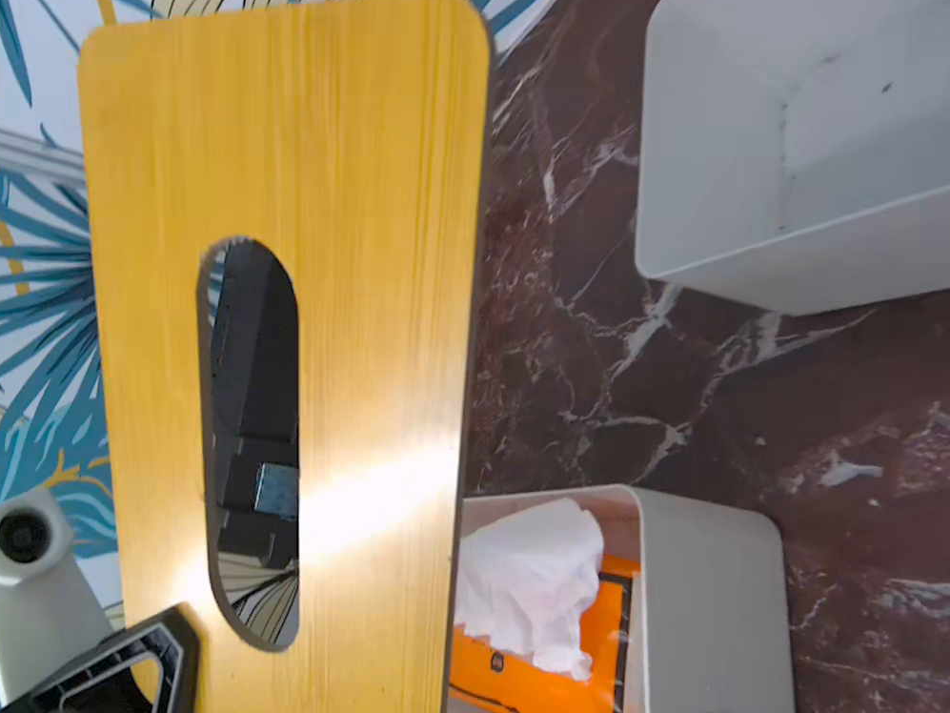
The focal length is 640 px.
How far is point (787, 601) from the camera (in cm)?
29.9
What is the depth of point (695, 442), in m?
0.356
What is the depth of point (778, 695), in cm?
28.3
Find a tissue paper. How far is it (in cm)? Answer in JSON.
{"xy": [525, 584], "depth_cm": 32.7}
